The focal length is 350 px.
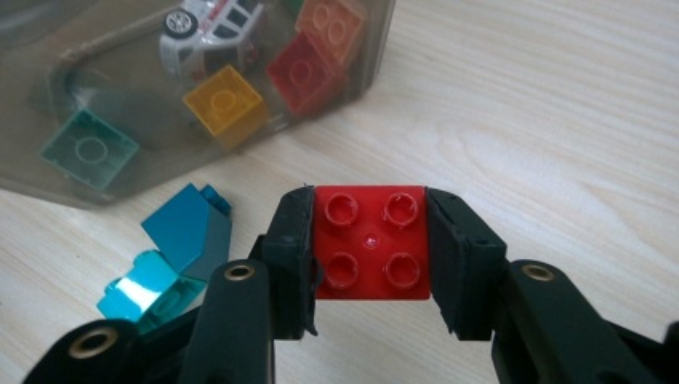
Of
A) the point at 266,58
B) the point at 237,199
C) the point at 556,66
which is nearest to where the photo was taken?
the point at 266,58

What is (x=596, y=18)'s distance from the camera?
22.5 centimetres

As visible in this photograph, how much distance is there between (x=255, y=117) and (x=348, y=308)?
10.6cm

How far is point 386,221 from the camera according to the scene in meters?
0.094

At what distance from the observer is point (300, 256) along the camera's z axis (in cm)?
7.2

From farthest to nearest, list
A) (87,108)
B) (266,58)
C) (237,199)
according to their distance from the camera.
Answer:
(237,199) → (266,58) → (87,108)

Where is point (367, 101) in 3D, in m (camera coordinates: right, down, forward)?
(0.017, -0.055, 0.211)

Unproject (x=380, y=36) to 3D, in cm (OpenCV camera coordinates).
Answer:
(2.0, -7.4, 16.5)

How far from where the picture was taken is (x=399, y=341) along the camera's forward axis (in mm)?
162

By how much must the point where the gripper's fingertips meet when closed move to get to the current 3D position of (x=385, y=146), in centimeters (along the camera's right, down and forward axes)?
(1.8, -3.2, 8.7)

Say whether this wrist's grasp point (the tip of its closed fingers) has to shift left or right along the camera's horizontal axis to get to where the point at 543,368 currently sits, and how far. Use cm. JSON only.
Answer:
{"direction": "right", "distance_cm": 2.1}

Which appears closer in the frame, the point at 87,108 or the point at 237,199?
the point at 87,108

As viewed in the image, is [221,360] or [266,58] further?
[266,58]

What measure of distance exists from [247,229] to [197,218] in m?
0.034

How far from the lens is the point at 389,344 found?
162 mm

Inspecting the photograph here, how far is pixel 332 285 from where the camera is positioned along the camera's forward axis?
91 mm

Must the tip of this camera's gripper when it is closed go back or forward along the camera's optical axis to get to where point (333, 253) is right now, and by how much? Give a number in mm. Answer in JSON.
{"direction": "back", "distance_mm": 19}

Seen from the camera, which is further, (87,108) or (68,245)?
(68,245)

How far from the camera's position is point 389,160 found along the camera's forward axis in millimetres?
196

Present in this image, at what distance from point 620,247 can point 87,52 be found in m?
0.341

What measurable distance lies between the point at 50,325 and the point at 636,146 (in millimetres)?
323

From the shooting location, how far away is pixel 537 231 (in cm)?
17.7

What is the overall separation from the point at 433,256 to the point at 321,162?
0.118 meters

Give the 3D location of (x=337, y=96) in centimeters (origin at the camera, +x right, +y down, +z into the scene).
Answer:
(-0.1, -5.3, 19.4)

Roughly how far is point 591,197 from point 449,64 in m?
0.110

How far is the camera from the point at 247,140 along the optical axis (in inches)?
7.62

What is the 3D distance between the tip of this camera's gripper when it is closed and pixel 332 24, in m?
0.083
